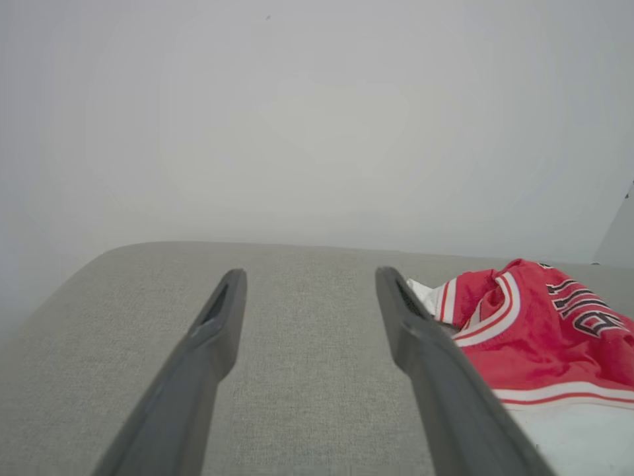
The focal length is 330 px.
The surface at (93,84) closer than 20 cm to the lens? No.
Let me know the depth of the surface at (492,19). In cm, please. The depth is 53.4 cm.
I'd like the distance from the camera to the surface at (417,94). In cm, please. It's 57.3 cm away.
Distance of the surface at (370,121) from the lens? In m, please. Depth: 0.583 m.
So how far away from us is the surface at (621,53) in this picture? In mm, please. Looks like 589 mm.
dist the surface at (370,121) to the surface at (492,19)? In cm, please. They're about 26.7 cm apart.
